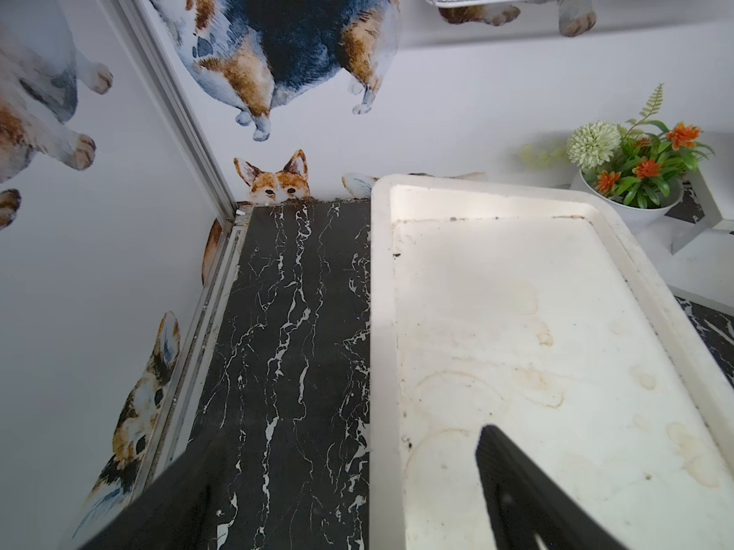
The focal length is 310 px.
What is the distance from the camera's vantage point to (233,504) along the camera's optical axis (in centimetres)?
36.2

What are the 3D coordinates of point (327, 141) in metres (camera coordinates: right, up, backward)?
(-0.074, 0.229, -0.557)

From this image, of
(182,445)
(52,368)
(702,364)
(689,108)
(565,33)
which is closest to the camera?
(702,364)

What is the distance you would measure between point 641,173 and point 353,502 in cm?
53.7

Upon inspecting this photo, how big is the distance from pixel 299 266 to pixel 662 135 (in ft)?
1.797

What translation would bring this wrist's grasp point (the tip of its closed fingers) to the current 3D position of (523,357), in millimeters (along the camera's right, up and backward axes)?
(100, 1, -99)

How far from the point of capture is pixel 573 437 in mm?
173

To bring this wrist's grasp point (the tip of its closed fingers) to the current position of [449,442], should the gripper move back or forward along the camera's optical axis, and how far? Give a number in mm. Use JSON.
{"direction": "forward", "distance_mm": 74}

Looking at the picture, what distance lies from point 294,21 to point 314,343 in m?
0.431

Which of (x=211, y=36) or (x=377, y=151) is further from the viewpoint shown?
(x=377, y=151)

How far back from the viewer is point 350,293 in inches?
20.22

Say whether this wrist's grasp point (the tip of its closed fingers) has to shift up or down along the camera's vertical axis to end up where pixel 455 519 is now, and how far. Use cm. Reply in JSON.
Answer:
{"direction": "down", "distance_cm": 6.1}

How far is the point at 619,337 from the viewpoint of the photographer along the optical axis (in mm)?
202

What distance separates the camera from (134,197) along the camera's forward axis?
0.418 meters

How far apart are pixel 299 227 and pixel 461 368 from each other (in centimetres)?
47.2

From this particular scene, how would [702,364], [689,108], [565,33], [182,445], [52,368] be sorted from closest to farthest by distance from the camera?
[702,364] < [52,368] < [182,445] < [565,33] < [689,108]

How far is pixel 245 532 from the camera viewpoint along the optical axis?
34.8 cm

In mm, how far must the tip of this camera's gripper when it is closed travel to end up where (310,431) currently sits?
346

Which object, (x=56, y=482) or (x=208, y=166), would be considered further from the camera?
(x=208, y=166)

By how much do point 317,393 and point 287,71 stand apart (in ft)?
1.483

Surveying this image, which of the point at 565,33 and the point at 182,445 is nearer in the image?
the point at 182,445

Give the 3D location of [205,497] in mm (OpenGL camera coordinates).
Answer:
(-44, -57, -83)

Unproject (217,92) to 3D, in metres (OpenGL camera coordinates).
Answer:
(-0.243, 0.278, -0.483)

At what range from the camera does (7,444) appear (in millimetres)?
265

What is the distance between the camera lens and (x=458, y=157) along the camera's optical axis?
0.588m

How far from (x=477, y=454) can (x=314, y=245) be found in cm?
50.2

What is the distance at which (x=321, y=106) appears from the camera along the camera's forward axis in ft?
1.660
